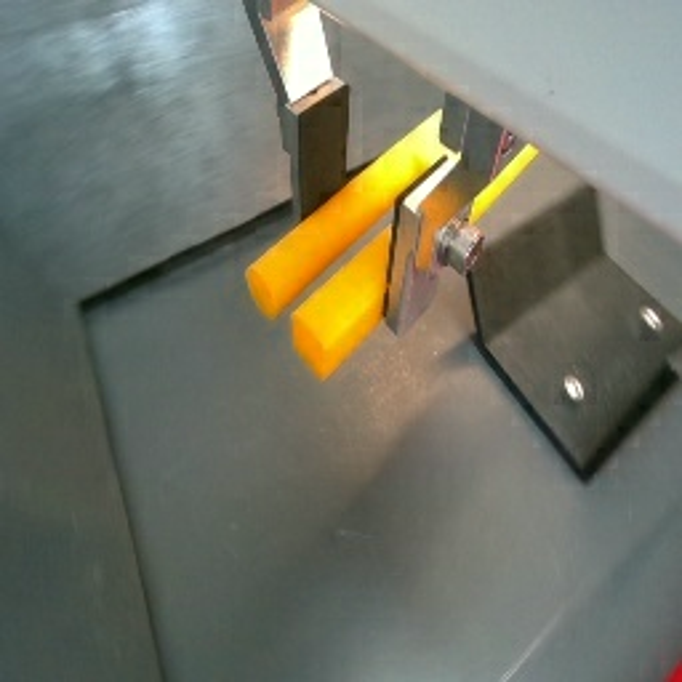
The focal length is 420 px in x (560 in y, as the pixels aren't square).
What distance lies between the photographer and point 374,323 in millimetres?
145

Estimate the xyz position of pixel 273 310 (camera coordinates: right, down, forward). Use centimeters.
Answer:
(-2.0, -0.9, 14.2)

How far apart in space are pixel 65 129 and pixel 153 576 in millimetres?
205

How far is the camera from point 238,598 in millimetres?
188

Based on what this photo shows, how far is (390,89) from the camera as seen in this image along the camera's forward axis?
0.338m

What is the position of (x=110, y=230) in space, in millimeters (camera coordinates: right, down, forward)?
(-141, -54, 263)

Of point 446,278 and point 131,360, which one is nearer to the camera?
point 131,360

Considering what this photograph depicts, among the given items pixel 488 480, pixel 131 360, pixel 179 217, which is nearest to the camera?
pixel 488 480

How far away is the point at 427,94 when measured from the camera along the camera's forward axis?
0.354 metres

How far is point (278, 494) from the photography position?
0.211 m

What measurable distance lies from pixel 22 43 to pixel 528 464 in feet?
1.114

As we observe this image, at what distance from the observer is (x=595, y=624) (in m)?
0.186

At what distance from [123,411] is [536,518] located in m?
0.224

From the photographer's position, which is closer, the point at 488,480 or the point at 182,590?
the point at 182,590

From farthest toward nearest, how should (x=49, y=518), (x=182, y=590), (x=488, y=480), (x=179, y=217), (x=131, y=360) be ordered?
(x=179, y=217), (x=131, y=360), (x=488, y=480), (x=182, y=590), (x=49, y=518)

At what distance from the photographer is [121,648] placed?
6.32 inches

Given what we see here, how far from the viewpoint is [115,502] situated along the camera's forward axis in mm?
196

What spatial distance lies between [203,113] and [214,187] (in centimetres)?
3.8

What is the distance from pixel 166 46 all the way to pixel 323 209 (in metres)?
0.194

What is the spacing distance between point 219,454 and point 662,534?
22.6cm

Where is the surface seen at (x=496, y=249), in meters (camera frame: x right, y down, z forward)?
(0.098, -0.042, 0.248)

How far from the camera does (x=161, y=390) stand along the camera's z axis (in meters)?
0.240

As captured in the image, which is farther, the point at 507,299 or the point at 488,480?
the point at 507,299
